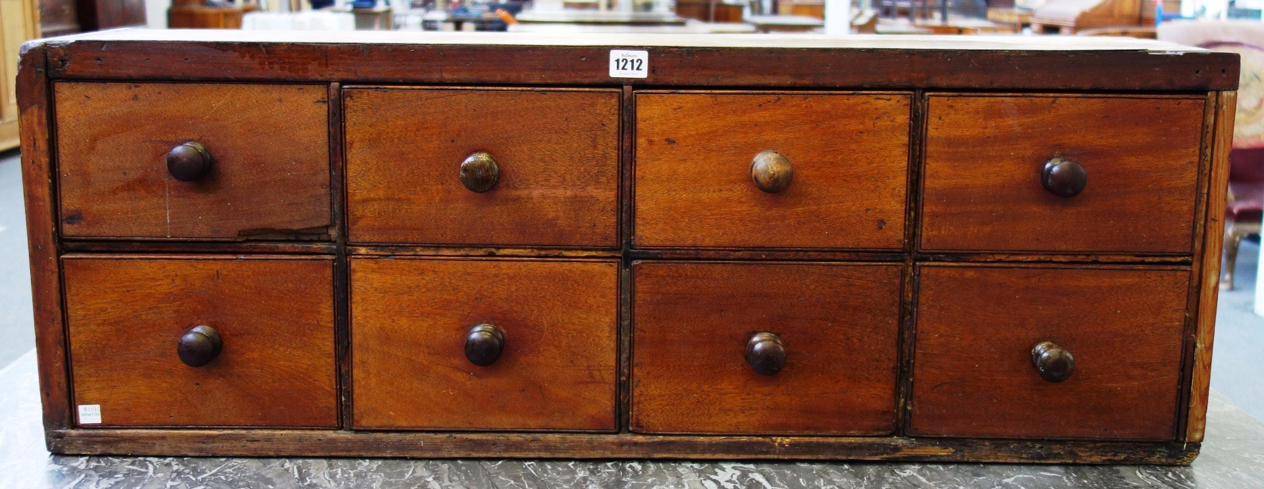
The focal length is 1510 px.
1. What's the end-to-end length of the bank of mahogany drawers?
0.95 meters
2. length the upper drawer @ x=1079, y=181 please
0.23 meters
